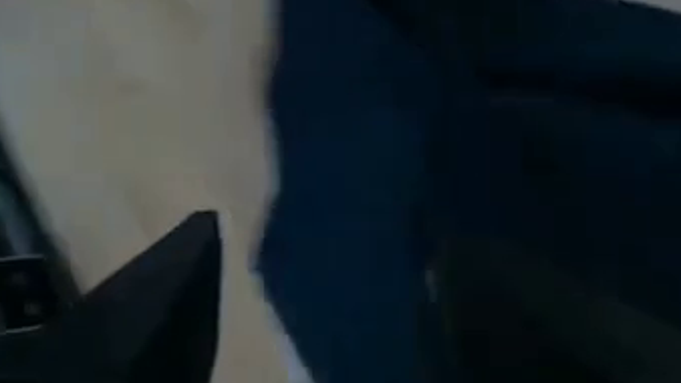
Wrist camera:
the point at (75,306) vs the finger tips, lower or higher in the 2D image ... lower
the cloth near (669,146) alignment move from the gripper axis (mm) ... right 116 and down 24
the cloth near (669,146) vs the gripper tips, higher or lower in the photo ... higher
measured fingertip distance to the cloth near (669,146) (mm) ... 151
